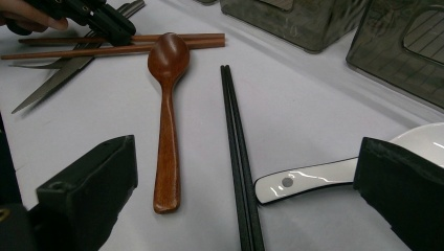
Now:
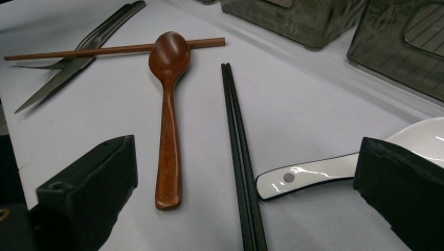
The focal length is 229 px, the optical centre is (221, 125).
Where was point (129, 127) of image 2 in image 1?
[127, 128]
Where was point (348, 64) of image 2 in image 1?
[347, 67]
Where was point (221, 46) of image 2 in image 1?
[220, 47]
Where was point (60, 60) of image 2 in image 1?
[58, 59]
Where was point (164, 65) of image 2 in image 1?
[164, 66]
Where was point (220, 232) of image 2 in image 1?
[218, 236]
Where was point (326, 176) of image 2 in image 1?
[324, 181]
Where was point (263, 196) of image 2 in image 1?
[261, 200]
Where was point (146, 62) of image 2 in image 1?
[145, 62]
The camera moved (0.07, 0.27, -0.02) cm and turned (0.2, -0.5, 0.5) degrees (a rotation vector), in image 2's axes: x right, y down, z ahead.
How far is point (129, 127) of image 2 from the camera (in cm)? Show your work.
Match in image 1: (127, 128)
Lens distortion: small
Corrected for the turn = (127, 128) rotated by (-0.2, 0.5, -0.5) degrees = (129, 130)
Disparity in y = 130 - 127 = 3 px, too small to triangulate
Depth by eye ≈ 18.4 cm
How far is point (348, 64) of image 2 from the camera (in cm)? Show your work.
Match in image 1: (347, 67)
Lens distortion: small
Corrected for the turn = (347, 67) rotated by (-0.2, 0.5, -0.5) degrees = (349, 66)
Disparity in y = 66 - 64 = 2 px, too small to triangulate
Depth by eye ≈ 20.3 cm
